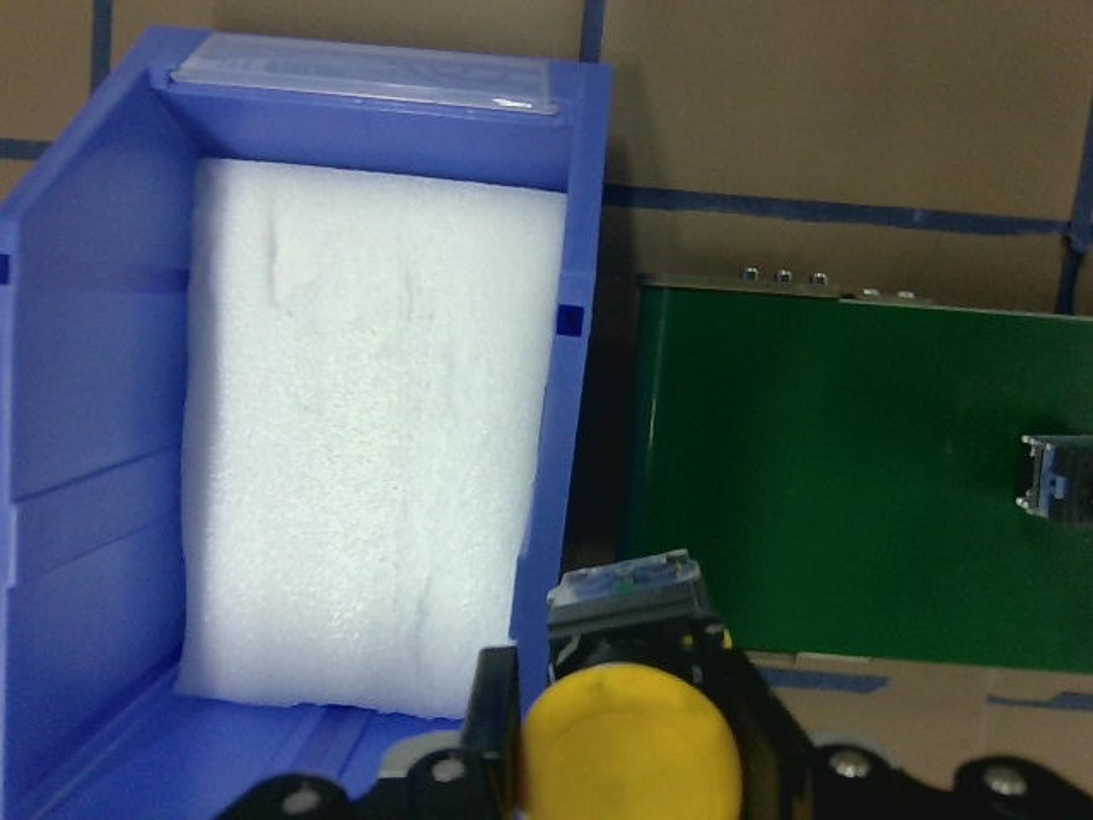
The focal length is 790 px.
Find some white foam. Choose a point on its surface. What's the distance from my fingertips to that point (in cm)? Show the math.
Where the fingertips would meet: at (612, 697), depth ≈ 16.0 cm
White foam: at (373, 308), depth ≈ 36.4 cm
Ahead = object depth - fingertip depth = 36.4 - 16.0 = 20.4 cm
Right of the fingertips ≈ -9.4 cm
Down from the fingertips ≈ -10.6 cm
Distance = √(ahead² + right² + down²) = √(20.4² + (-9.4)² + (-10.6)²) = 24.8 cm
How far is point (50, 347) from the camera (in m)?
0.283
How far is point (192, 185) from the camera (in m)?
0.361
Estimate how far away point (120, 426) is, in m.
0.329
